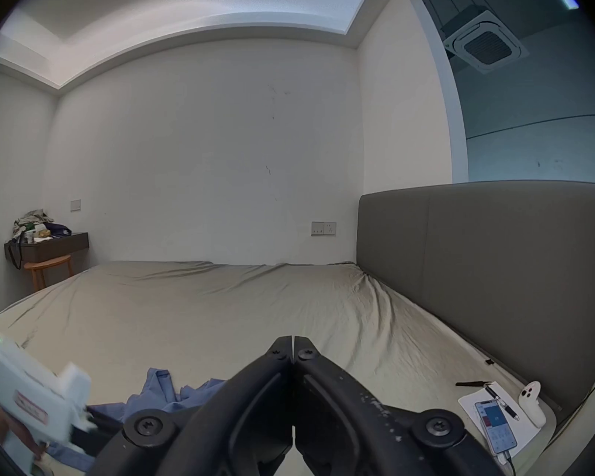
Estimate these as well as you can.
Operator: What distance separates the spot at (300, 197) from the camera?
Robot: 141.4 cm
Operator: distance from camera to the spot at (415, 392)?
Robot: 33.2 cm
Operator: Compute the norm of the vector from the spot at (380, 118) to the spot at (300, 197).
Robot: 76.2 cm
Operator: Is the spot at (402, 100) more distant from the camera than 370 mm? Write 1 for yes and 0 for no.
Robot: 1
